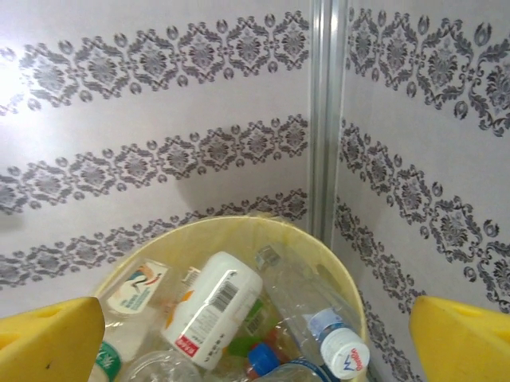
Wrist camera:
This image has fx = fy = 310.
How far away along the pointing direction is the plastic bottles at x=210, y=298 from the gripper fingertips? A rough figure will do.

~6 in

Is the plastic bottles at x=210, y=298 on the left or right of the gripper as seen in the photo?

left

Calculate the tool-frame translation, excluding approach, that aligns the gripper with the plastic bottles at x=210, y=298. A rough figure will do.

2 in to the left / 6 in down

